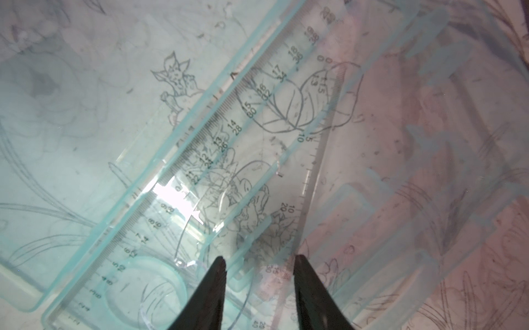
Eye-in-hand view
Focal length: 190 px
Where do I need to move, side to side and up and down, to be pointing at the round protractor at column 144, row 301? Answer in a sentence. Centering the claw on the round protractor at column 144, row 301 means moving it 7.0 centimeters left and 3.2 centimeters down.
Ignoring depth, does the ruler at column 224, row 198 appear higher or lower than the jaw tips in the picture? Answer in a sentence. The ruler at column 224, row 198 is higher in the picture.
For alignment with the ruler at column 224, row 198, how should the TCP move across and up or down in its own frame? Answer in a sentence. Centering the claw on the ruler at column 224, row 198 means moving it 2.0 centimeters left and 2.5 centimeters up.
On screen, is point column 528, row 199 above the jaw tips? Yes.
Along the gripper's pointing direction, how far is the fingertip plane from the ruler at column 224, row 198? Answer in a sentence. Depth-wise, along the approach, the ruler at column 224, row 198 lies in front of the fingers by 2.0 centimeters.
